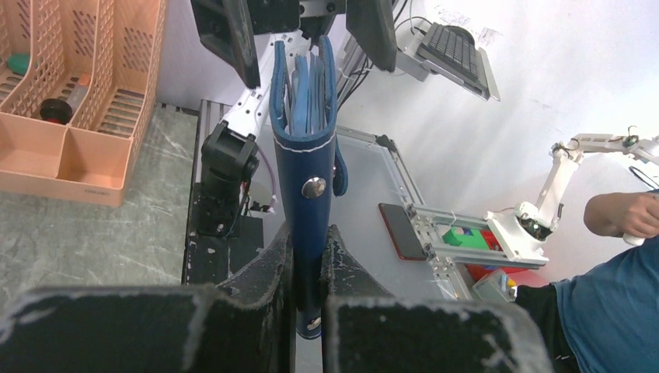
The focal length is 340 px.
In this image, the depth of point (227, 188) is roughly 57 cm.
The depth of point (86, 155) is 51 cm.
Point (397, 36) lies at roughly 78 cm from the camera.
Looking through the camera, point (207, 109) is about 78 cm away.
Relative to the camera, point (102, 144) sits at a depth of 50 cm.
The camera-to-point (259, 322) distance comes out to 5 cm.
